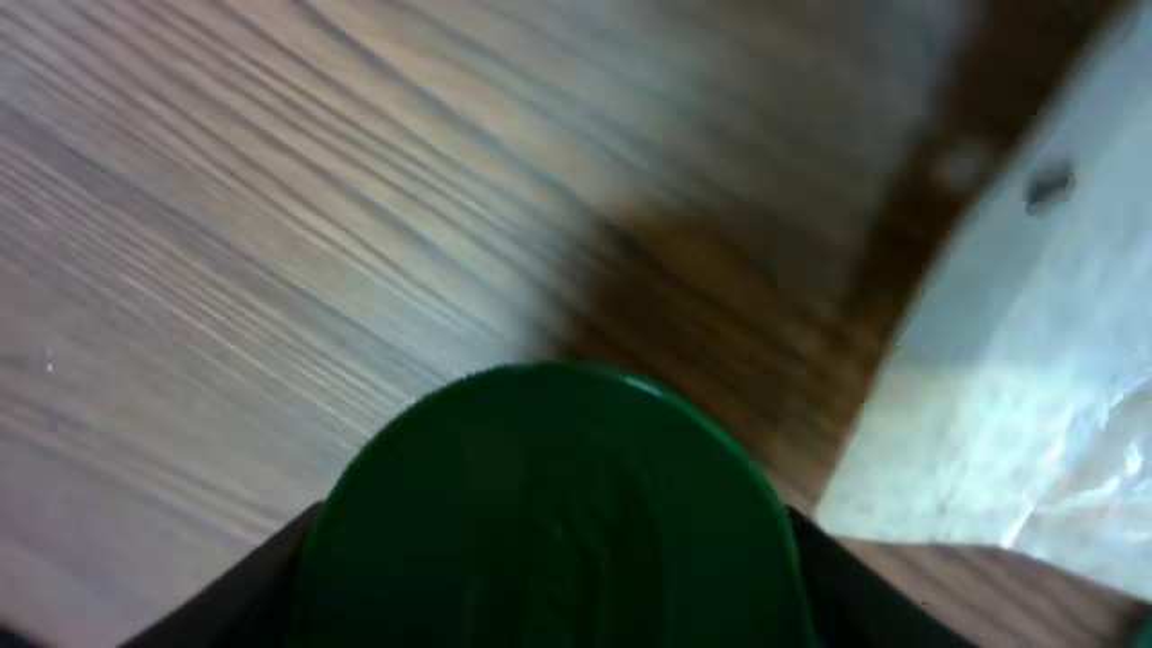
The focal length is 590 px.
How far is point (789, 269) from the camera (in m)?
0.122
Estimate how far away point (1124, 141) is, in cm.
8.3
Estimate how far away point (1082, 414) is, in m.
0.106
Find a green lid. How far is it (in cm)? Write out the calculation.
Position in the image: (553, 515)
Endpoints: (326, 505), (782, 505)
Size in the image = 782 - 326 = 456 px
Real size ≈ 5.6 cm
Depth = focal length · real size / size in the image = 590 · 5.6 / 456 = 7.2 cm
